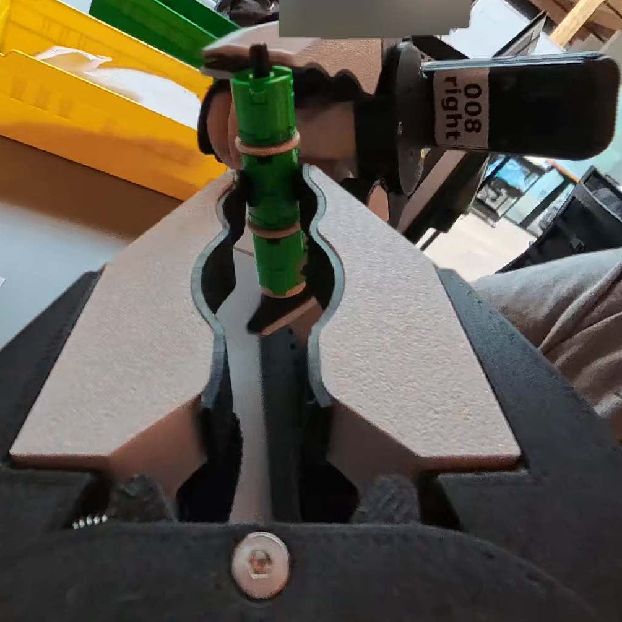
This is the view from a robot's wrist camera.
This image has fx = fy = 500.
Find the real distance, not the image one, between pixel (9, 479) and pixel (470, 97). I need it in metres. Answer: 0.239 metres
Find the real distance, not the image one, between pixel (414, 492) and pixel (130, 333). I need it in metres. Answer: 0.048 metres
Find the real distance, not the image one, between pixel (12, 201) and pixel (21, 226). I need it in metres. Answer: 0.034 metres
